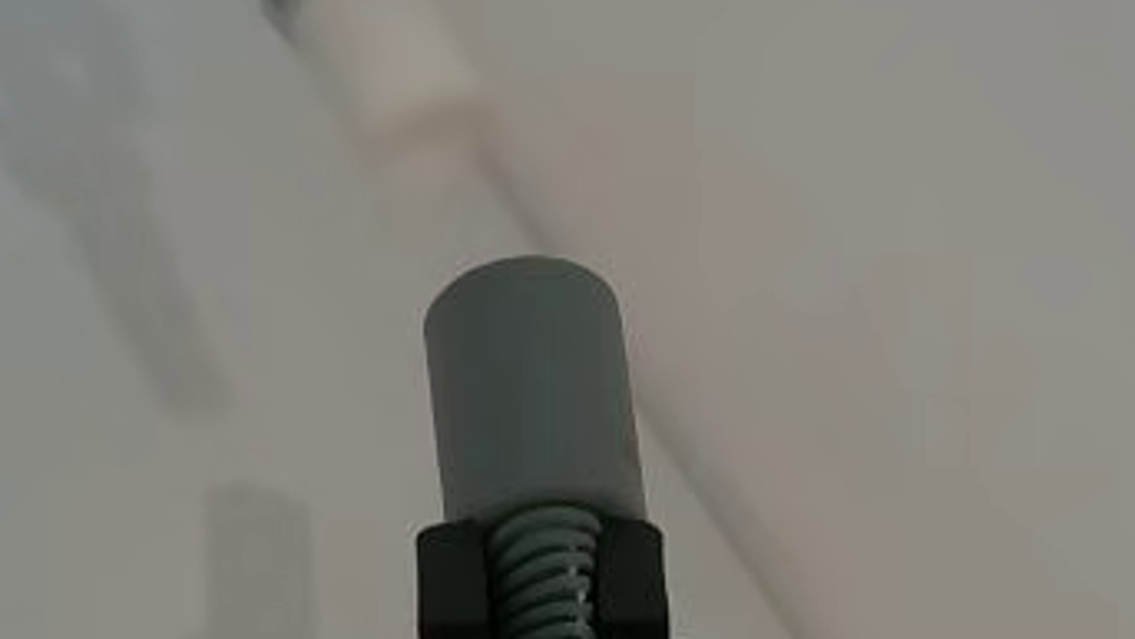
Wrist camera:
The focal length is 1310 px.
Question: Before I pick it up, is the socket at 527,379 wider than 1 centimetre?
Answer: yes

Question: From this vantage point, how far off is the socket at 527,379 in cm? Leave out the unit.
Answer: 16.5

